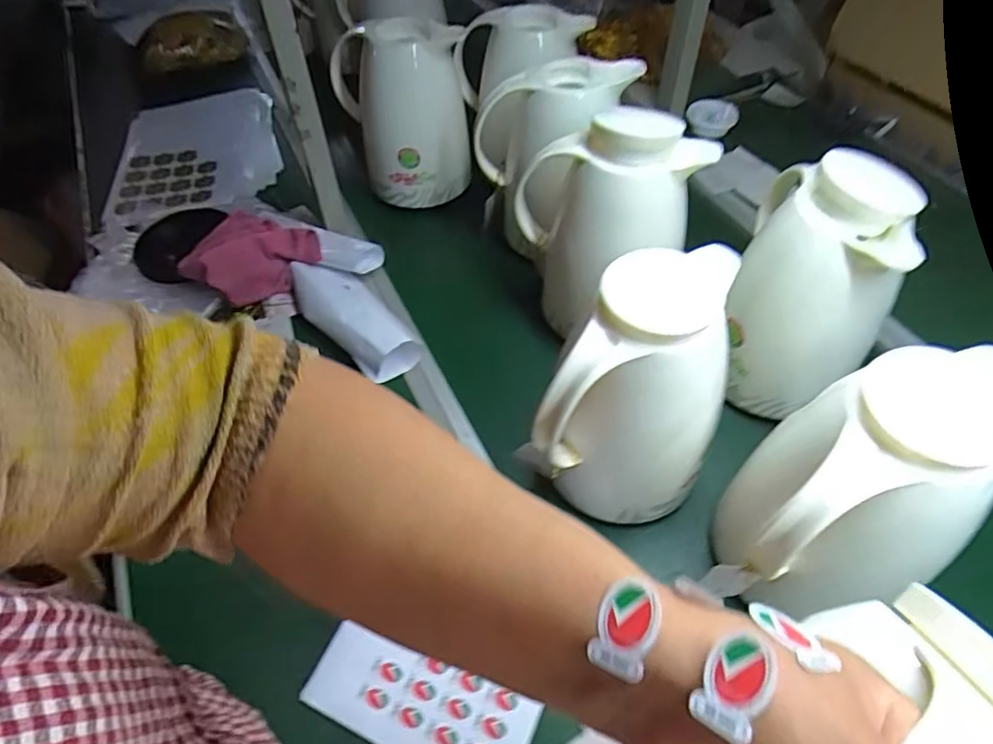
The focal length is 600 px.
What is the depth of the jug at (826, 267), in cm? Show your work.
Endpoints: (882, 159), (742, 411)
Real size ≈ 28.9 cm
Size in the image = √((882 - 742)² + (411 - 159)²) = 288 px
Distance = focal length · real size / size in the image = 600 · 28.9 / 288 = 60.2 cm
